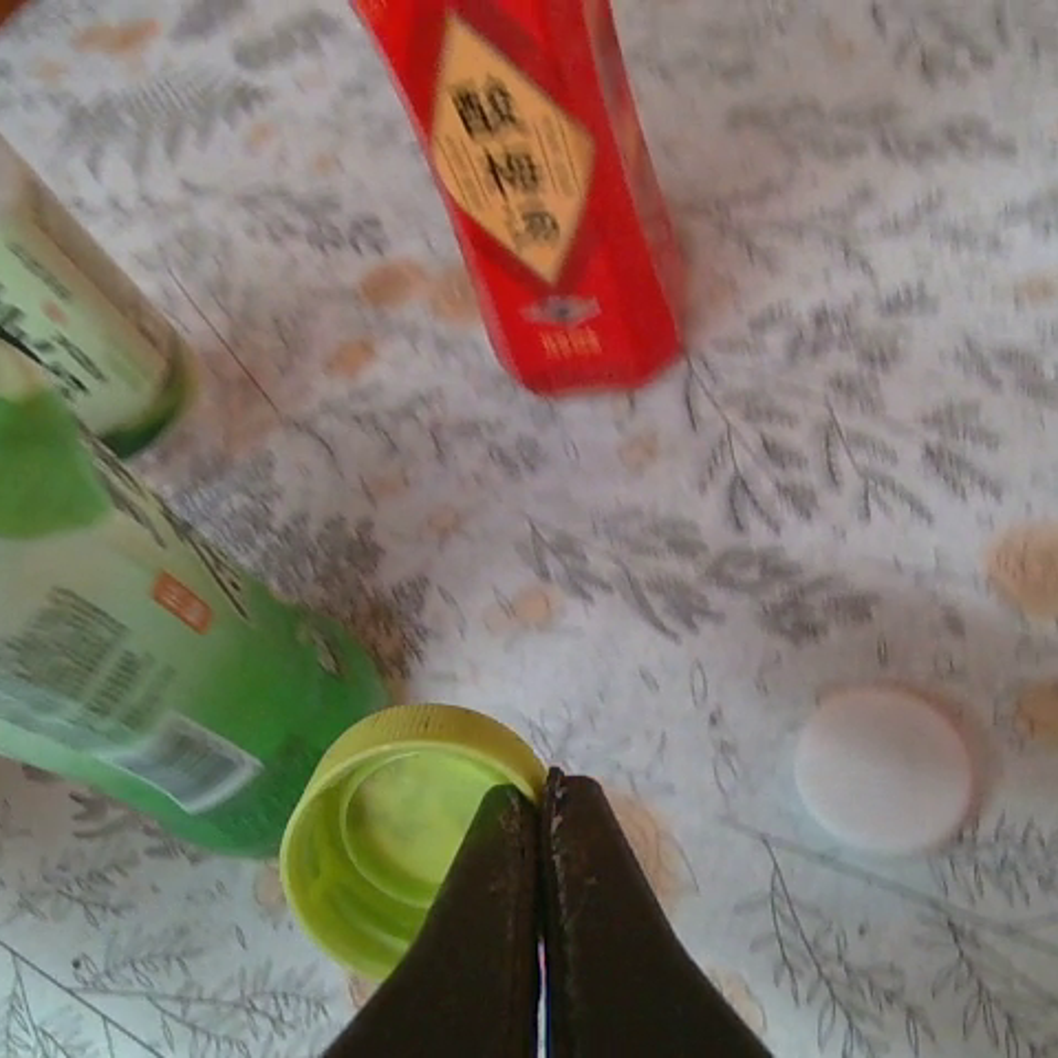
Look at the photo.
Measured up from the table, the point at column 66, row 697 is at 10.8 centimeters.
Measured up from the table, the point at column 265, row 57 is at 0.0 centimeters.
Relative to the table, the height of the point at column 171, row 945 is 0.0 centimeters.
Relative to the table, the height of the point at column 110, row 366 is 6.4 centimeters.
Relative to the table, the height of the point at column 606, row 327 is 3.6 centimeters.
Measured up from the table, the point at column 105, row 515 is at 12.4 centimeters.
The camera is 22.4 centimeters above the table.
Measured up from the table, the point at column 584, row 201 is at 8.0 centimeters.
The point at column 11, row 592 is 13.4 centimeters above the table.
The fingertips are 12.9 centimeters off the table.
